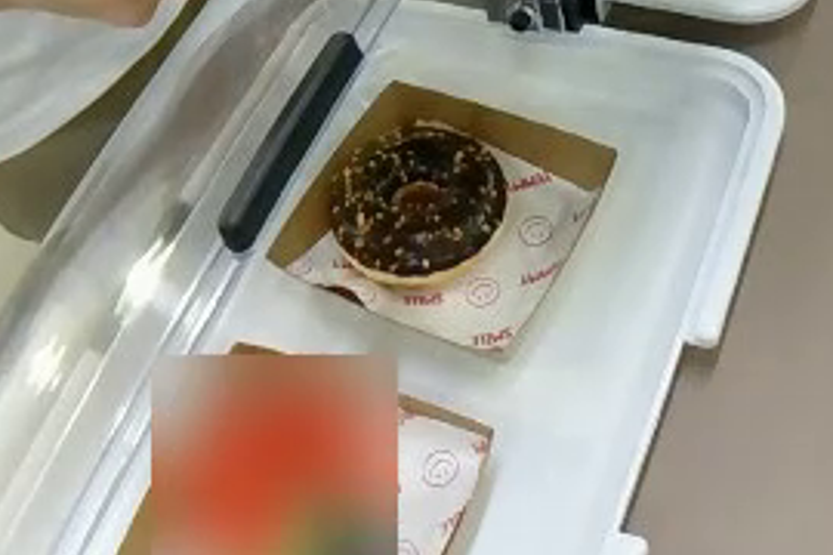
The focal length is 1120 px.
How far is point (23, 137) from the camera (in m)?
0.72
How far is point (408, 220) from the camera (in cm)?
56.2
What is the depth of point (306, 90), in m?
0.39
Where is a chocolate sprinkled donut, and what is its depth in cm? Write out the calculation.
Position in the image: (424, 195)
Edges: (356, 263), (476, 143)
Size in pixels = √((476 - 356)² + (263 - 143)²) = 170 px
True size ≈ 9.1 cm
Distance = focal length × true size / size in pixels = 1120 × 9.1 / 170 = 60.0 cm
